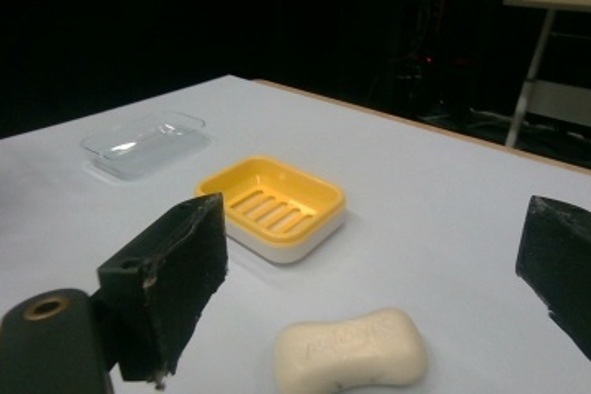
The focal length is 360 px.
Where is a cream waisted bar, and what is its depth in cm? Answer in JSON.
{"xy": [350, 355], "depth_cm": 20.4}
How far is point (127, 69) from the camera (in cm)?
98.3
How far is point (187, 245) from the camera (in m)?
0.074
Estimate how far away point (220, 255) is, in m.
0.088
